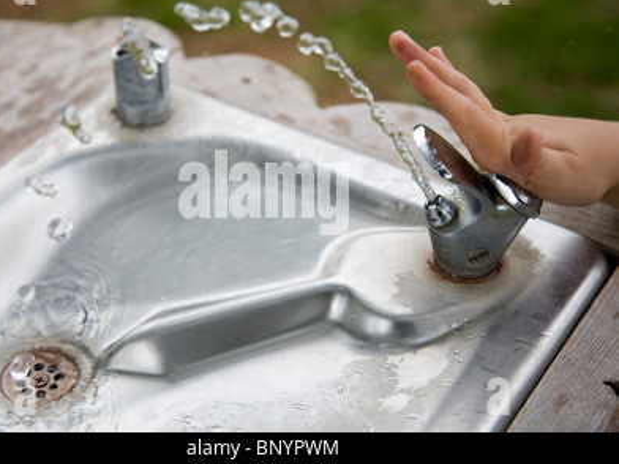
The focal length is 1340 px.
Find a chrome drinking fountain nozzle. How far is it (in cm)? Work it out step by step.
Location: (471, 212)
Edge pixels: (423, 125), (495, 270)
Span in pixels = sqrt((495 - 423)^2 + (270 - 125)^2) = 162 px
Physical span: about 9.6 cm
Depth = focal length * physical span / span in pixels = 1340 * 9.6 / 162 = 79.4 cm
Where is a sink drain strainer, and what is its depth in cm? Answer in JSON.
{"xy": [38, 376], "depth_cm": 82.7}
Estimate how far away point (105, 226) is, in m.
0.904
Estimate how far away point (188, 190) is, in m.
0.932
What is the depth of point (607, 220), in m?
0.867
